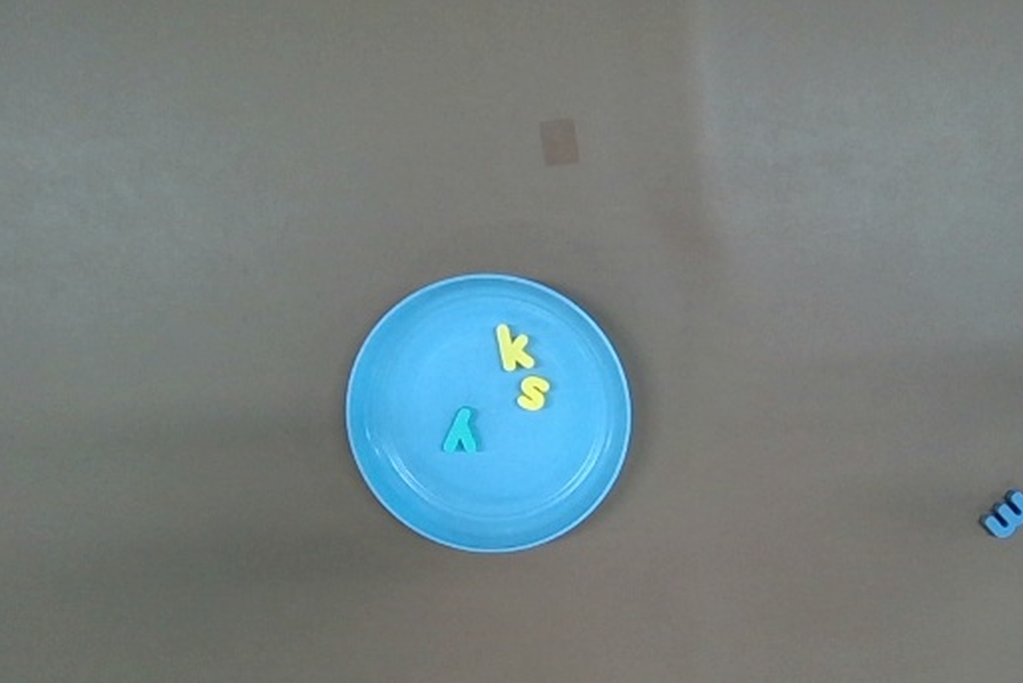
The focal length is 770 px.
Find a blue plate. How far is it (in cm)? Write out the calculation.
Position in the image: (488, 439)
Opposite edges: (347, 413), (629, 413)
Apparent size = 629 - 347 = 282 px
Real size ≈ 19.7 cm
Distance = focal length · real size / apparent size = 770 · 19.7 / 282 = 53.8 cm
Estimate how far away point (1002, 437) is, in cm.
59.1
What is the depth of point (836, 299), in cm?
56.4
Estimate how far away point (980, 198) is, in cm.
55.6
